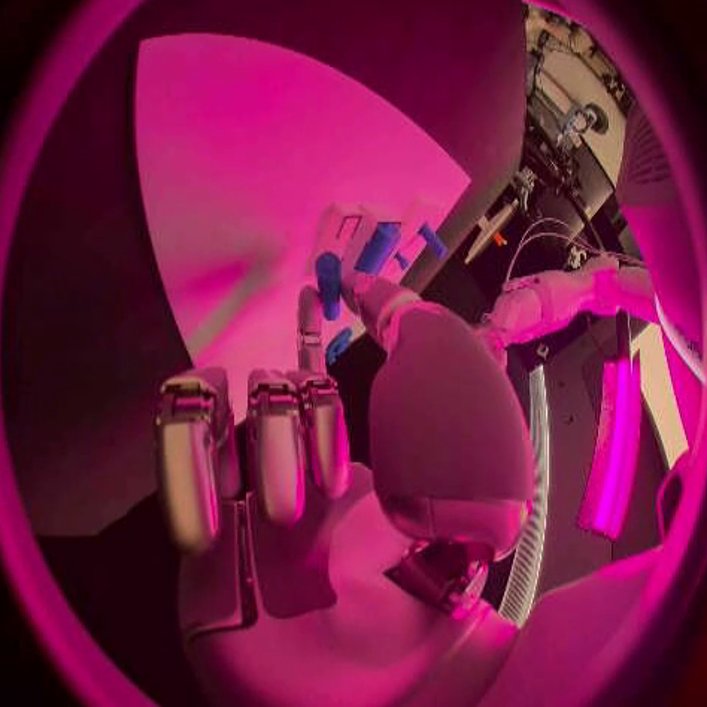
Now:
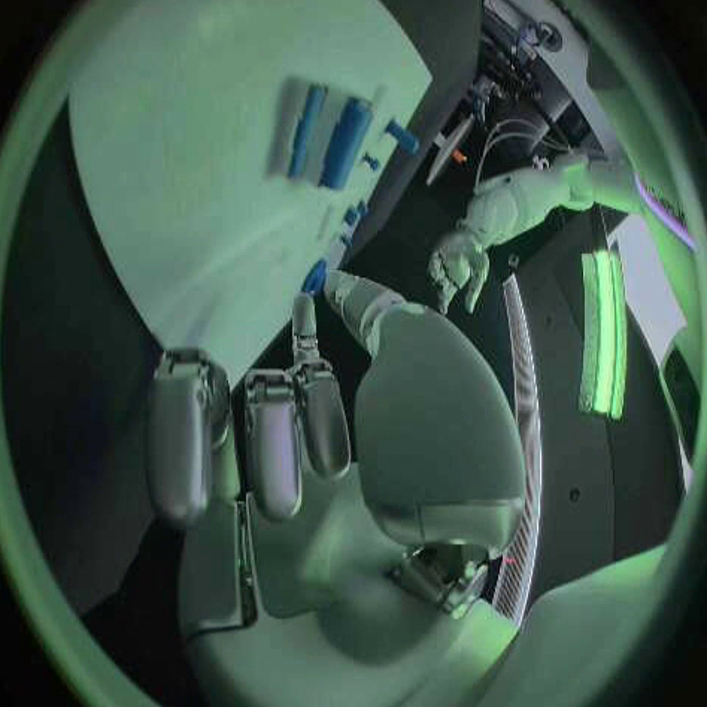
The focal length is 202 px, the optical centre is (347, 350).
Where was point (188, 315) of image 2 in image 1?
[226, 364]
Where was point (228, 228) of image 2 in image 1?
[268, 312]
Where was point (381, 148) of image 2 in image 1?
[411, 249]
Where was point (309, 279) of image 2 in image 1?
[334, 345]
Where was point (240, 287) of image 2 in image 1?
[271, 349]
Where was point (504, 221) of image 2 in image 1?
[529, 321]
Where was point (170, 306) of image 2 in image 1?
[214, 357]
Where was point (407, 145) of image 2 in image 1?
[435, 250]
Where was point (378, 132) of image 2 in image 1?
[410, 234]
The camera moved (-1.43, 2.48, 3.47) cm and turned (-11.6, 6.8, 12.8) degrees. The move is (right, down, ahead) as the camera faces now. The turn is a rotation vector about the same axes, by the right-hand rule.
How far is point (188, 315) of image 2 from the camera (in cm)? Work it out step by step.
Same point in image 1: (226, 364)
Lens distortion: too large to triangulate
Depth by eye ≈ 11.6 cm
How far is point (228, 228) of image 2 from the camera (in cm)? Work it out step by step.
Same point in image 1: (268, 312)
Lens distortion: too large to triangulate
Depth by eye ≈ 10.8 cm
